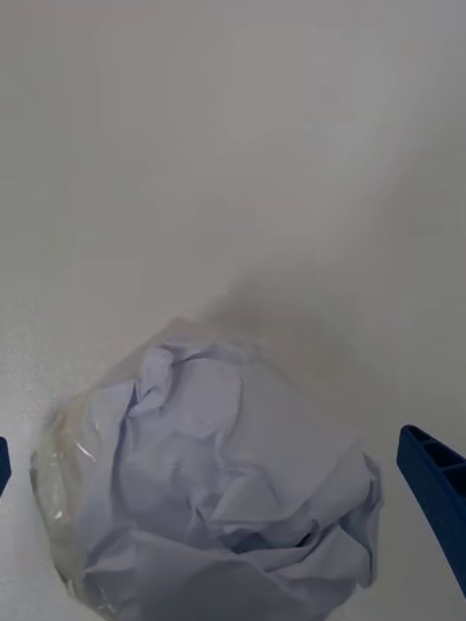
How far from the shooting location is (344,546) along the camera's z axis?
0.325 ft

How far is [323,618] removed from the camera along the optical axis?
10.1 centimetres

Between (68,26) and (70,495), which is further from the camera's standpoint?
(68,26)

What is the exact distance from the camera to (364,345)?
0.169 meters

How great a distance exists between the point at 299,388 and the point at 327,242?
47 mm

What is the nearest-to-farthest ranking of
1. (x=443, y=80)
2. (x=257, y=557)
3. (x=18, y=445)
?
(x=257, y=557), (x=18, y=445), (x=443, y=80)

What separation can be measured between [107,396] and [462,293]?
0.122m

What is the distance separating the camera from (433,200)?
6.89 inches

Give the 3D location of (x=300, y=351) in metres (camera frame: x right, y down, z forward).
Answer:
(0.021, 0.013, 0.167)

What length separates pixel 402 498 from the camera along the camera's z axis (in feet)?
0.543

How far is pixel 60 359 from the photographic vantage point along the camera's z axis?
0.525ft

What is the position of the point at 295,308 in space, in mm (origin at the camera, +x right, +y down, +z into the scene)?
(19, -1, 168)

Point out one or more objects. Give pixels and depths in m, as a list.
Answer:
- ball (214, 510): 0.089 m

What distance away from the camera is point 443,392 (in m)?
0.170

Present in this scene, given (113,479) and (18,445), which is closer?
(113,479)

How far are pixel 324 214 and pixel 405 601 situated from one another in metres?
0.121

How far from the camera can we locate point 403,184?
175mm

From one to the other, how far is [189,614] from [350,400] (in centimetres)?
9.3
